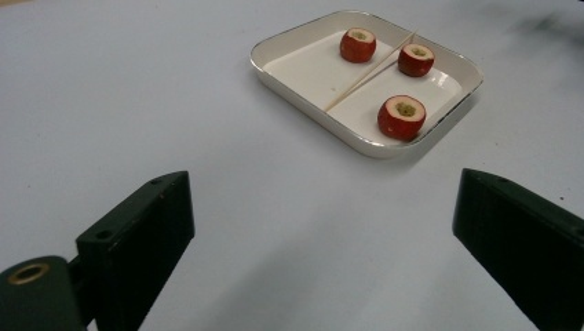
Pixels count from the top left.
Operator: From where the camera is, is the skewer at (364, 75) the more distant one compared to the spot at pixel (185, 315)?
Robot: Yes.
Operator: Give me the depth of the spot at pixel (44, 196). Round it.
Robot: 16 cm.
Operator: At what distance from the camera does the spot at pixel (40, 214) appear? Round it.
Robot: 15 cm.
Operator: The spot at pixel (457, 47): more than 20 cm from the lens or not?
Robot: Yes.
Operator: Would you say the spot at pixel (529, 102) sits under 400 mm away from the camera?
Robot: Yes.
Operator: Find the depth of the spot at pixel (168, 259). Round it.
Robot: 8 cm.
